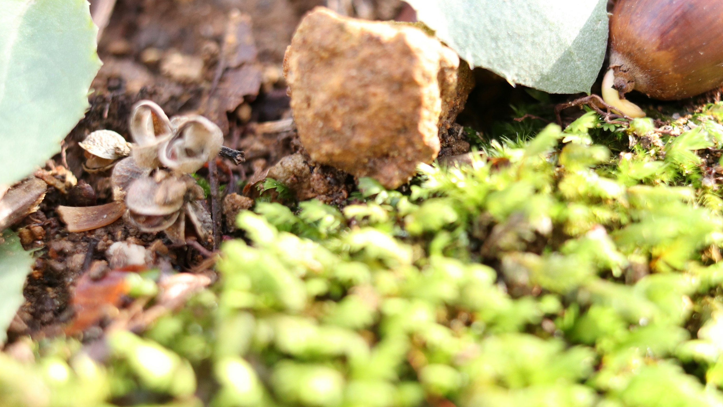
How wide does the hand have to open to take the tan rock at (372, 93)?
about 1.5 cm
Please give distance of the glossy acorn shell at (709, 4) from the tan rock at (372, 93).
about 3.2 cm
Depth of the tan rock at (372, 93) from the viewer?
about 6.1 cm
